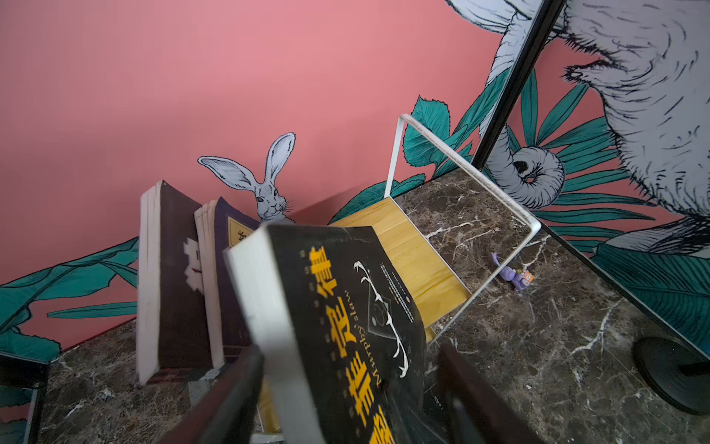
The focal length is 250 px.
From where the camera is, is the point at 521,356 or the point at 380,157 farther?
the point at 380,157

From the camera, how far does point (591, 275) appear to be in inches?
22.86

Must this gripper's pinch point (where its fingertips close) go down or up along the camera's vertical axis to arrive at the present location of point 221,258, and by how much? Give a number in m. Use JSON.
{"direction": "up", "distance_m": 0.020}

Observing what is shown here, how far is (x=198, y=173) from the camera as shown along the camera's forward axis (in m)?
0.42

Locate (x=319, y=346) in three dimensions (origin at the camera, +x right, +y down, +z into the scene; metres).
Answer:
(-0.012, 0.051, 0.103)

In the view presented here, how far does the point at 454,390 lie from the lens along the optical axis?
82 millimetres

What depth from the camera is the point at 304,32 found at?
36.9 centimetres

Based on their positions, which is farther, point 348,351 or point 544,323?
point 544,323

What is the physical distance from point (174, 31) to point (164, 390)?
55.1cm

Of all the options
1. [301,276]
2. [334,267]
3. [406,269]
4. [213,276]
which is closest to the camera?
[301,276]

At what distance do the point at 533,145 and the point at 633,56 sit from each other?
0.24 meters

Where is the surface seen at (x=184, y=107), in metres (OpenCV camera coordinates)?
(-0.232, -0.143, 0.352)

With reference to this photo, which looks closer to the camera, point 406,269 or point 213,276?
point 213,276

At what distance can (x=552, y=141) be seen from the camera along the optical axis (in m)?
0.64

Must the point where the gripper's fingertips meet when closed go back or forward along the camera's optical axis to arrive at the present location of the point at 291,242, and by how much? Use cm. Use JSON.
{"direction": "forward", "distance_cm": 1.8}

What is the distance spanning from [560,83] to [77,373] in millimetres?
1171

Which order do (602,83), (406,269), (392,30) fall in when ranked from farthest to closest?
1. (602,83)
2. (392,30)
3. (406,269)

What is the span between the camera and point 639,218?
53.7cm

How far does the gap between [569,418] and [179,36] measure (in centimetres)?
79.9

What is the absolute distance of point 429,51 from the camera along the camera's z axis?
0.49 metres

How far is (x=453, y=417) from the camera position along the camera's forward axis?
83mm

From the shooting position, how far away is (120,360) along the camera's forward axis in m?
0.49

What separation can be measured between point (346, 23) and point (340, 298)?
16.17 inches

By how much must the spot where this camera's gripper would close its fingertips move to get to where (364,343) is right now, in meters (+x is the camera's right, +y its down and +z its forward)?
(0.009, 0.015, 0.042)

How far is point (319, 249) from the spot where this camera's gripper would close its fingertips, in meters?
0.05

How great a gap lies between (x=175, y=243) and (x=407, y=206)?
0.61 m

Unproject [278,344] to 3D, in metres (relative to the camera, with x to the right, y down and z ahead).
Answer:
(-0.026, 0.045, 0.093)
